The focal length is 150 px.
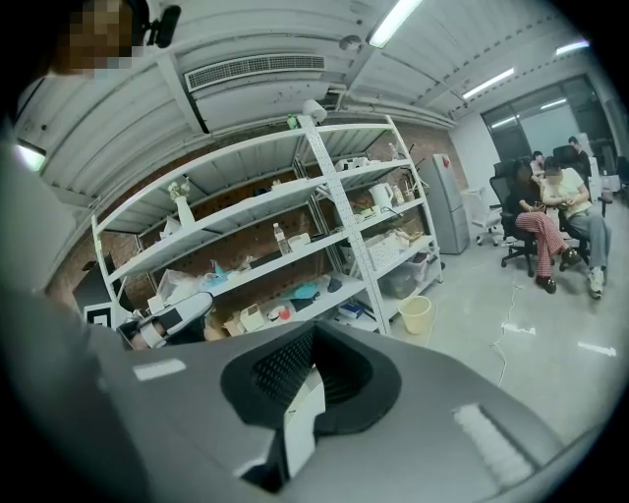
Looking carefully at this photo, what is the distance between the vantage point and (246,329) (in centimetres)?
97.5

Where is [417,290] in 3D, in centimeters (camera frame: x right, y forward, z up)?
(100.2, 128.5, -40.8)

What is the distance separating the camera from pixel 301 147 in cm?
125.5

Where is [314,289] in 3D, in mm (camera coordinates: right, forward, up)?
(-10, 1098, -302)

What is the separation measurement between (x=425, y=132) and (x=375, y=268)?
3.594m

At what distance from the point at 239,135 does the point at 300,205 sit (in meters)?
1.158

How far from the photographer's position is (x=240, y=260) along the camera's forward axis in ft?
4.756

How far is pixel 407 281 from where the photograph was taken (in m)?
1.250

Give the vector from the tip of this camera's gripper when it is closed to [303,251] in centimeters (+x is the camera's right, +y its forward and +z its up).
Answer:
(-7.8, 84.9, 4.2)

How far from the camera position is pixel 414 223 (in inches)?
57.03

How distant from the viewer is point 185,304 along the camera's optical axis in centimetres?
14.6

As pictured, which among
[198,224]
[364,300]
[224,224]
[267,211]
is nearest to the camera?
[198,224]

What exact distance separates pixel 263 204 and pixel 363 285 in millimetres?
958

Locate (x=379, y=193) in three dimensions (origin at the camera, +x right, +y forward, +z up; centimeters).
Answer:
(58.7, 126.5, 52.1)

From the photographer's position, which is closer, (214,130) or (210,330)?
(210,330)

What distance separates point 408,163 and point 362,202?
65.0 cm

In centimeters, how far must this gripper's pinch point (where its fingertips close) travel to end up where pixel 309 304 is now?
102.1

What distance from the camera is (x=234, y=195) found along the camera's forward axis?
4.610ft

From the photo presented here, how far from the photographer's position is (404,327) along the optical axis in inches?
45.09

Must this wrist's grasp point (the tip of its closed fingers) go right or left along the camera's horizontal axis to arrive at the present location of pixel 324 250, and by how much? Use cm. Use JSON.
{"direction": "right", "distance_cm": 10.4}

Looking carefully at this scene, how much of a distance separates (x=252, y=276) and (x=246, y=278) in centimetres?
3.9

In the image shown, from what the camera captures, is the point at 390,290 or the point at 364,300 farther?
the point at 364,300

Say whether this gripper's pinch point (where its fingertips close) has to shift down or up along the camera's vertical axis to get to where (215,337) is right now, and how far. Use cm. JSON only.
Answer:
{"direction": "down", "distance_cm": 57.2}

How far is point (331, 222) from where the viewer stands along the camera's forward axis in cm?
166.4

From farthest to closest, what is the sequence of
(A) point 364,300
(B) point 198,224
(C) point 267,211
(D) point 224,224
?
(A) point 364,300, (C) point 267,211, (D) point 224,224, (B) point 198,224

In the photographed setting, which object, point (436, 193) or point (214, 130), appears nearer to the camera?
point (214, 130)

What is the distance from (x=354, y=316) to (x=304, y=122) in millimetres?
1701
